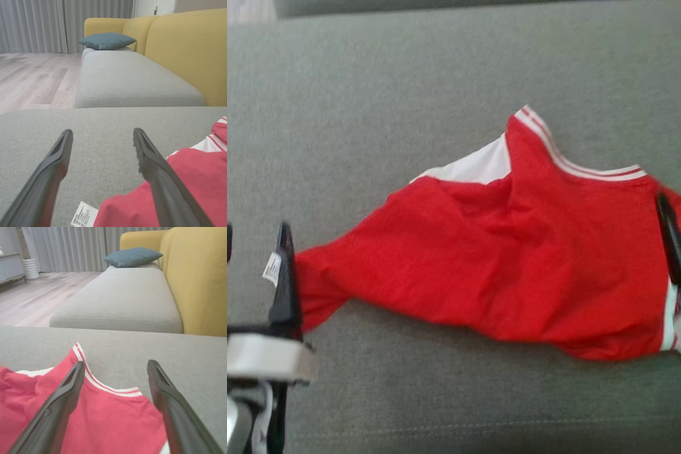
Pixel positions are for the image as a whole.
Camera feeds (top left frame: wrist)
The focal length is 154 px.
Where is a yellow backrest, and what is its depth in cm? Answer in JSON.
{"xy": [215, 53], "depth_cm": 65.2}
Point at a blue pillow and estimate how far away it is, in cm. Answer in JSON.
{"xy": [106, 40], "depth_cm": 159.3}
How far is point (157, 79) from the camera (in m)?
0.724
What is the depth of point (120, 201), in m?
0.165
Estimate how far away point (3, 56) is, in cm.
304.8
